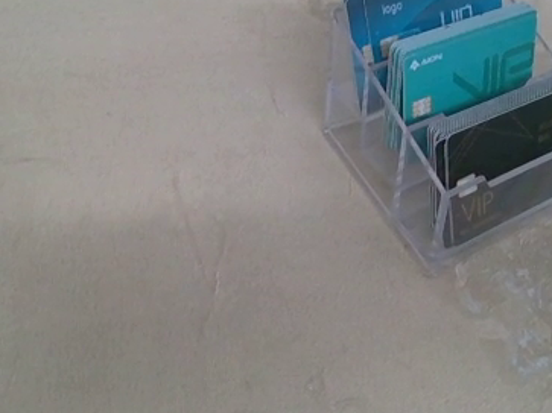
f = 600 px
Query: If only the right half of the picture were kept, would the teal card at x=467, y=66 be cropped out?
Result: No.
Query: Relative to the gripper in the camera image, which side does the black card at x=514, y=134 leave unoccupied, left or right?
Result: Left.
Query: Which side edge, right or left, would the teal card at x=467, y=66 leave the frame through if it took the shortest horizontal path out?
Result: Right.
Query: Suppose the black card at x=514, y=134 gets bumped leftward in the photo. Does that move it toward the centre?
Result: Yes.
